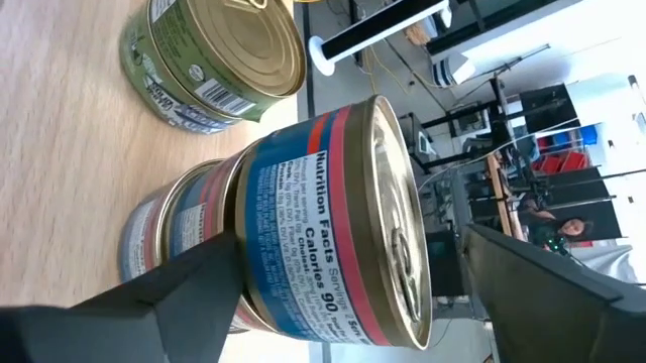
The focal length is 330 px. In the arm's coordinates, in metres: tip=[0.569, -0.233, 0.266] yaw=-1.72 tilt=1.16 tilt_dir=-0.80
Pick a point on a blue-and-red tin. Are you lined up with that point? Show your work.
Blue-and-red tin: at (333, 223)
Going straight down, the gripper lands at: (361, 236)
Gap right in the picture ≈ -0.024 m
Gap up in the picture ≈ -0.004 m
Picture right, in the arm's axes = (cos(yaw), sin(yaw)) = (cos(-1.72), sin(-1.72)) = (-0.149, -0.989)
Picture up, in the arm's axes = (-sin(yaw), cos(yaw)) = (0.989, -0.149)
Move = gap right × picture right + gap up × picture up = -0.024 × (-0.149, -0.989) + (-0.004) × (0.989, -0.149) = (0.000, 0.024) m
New position = tip + move = (0.569, -0.233) + (0.000, 0.024) = (0.569, -0.209) m
Length of the move = √(0.000² + 0.024²) = 0.024 m
Lined up (within 0.02 m)? 0.024 ≥ 0.02, so no
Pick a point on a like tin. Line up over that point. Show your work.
Like tin: at (172, 237)
Going straight down, the gripper lands at: (361, 236)
Gap right in the picture ≈ -0.026 m
Gap up in the picture ≈ 0.006 m
Picture right, in the arm's axes = (cos(yaw), sin(yaw)) = (cos(-1.72), sin(-1.72)) = (-0.149, -0.989)
Picture up, in the arm's axes = (-sin(yaw), cos(yaw)) = (0.989, -0.149)
Move = gap right × picture right + gap up × picture up = -0.026 × (-0.149, -0.989) + 0.006 × (0.989, -0.149) = (0.010, 0.025) m
New position = tip + move = (0.569, -0.233) + (0.010, 0.025) = (0.579, -0.208) m
Length of the move = √(0.010² + 0.025²) = 0.027 m
Lined up before the move (within 0.02 m)? 0.027 ≥ 0.02, so no
